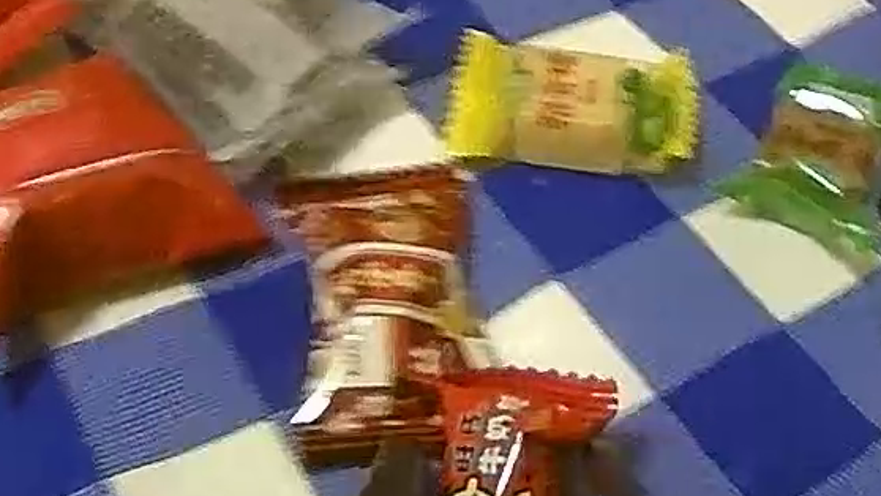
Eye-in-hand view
Input: What horizontal direction, left or right, takes the brown-red wafer pack at pixel (378, 296) to the yellow candy at pixel (570, 101) in this picture?
Output: right
Input: If the green candy at pixel (823, 161) stays put, which way does the brown-red wafer pack at pixel (378, 296) go to reach it, right or left?
Output: right
Input: Measured against the grey pack at pixel (204, 27), does the yellow candy at pixel (570, 101) sit left or right in the frame?
Output: right
Input: Going by the picture alone, is the brown-red wafer pack at pixel (378, 296) up or down from the yellow candy at pixel (570, 101)? One word.
Output: down
